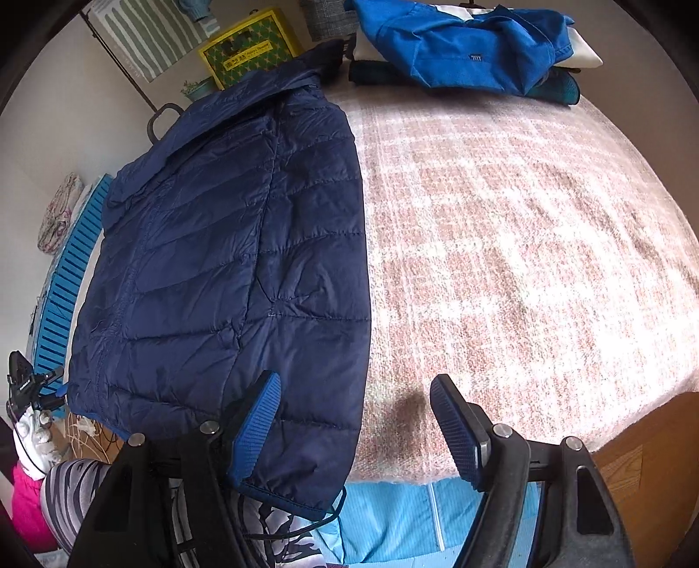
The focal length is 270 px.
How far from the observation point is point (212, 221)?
215 millimetres

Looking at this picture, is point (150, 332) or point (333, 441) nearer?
point (333, 441)

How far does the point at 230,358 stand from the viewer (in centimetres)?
14.4

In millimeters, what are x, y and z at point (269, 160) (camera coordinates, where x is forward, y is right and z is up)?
(220, -77, 135)

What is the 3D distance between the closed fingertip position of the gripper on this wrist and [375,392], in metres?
0.01

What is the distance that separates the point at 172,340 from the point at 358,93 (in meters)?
0.34

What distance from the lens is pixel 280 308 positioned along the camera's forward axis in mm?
153

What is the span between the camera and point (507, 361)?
12.0 centimetres

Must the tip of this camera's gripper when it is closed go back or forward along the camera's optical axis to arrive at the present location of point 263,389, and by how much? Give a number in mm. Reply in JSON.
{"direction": "back", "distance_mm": 35}

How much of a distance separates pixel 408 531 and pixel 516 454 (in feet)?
1.33

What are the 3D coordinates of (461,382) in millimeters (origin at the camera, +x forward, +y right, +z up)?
(123, 56, -40)

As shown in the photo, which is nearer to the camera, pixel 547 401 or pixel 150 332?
pixel 547 401

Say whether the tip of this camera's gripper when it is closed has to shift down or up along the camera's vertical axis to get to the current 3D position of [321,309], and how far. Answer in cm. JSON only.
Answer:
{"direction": "up", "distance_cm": 3.3}

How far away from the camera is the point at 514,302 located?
5.11 inches

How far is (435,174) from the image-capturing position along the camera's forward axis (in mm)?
178

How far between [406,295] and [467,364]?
51 millimetres

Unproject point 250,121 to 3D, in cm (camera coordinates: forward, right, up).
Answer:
(26.3, -12.6, 22.8)

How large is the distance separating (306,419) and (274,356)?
0.04m

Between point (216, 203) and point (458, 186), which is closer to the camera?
point (458, 186)

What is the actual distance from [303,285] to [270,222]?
6.7 centimetres

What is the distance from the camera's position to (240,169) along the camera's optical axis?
232 mm

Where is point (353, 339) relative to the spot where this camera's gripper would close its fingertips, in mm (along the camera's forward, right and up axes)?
(7, 0, 18)

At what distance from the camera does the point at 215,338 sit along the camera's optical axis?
0.15 m

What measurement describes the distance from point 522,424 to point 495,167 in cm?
18.0

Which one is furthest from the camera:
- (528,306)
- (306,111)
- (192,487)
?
(306,111)

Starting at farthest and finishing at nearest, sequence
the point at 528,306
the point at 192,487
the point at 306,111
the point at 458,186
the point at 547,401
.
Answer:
the point at 306,111
the point at 458,186
the point at 528,306
the point at 547,401
the point at 192,487

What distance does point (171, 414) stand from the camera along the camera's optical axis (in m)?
0.13
